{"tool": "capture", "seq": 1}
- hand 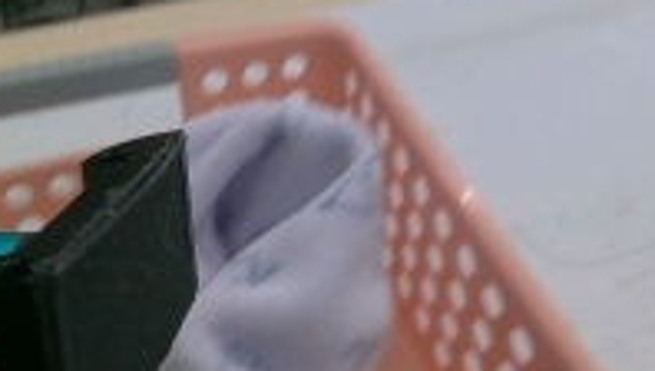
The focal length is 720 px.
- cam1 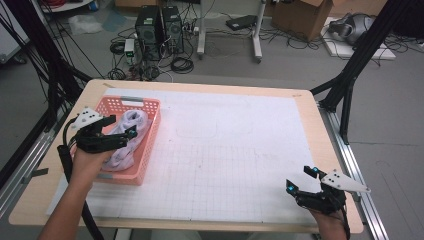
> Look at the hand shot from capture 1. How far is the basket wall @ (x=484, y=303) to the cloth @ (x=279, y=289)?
2.6in
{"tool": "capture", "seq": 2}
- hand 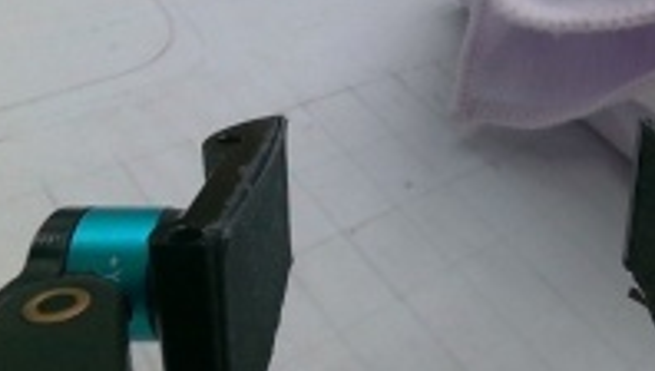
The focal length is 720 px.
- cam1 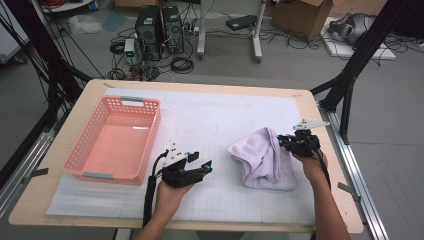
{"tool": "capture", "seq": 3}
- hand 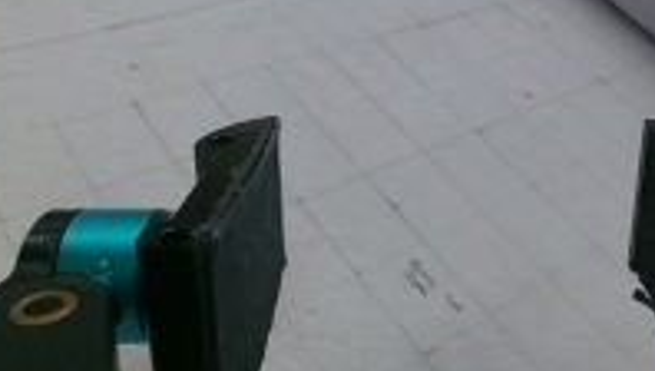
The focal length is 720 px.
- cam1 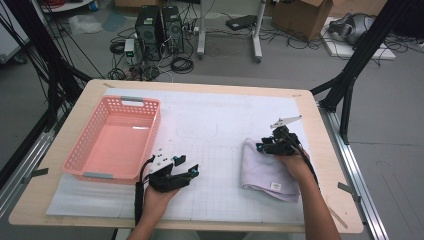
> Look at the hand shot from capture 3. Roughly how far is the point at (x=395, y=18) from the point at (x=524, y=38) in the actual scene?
1.8in
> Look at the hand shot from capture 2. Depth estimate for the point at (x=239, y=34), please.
9.7in
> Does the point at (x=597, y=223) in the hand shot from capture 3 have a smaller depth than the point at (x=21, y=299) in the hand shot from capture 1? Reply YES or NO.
NO
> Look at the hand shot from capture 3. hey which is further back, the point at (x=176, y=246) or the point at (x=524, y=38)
the point at (x=524, y=38)
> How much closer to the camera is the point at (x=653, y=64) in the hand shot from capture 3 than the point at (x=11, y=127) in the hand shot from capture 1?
4.5in
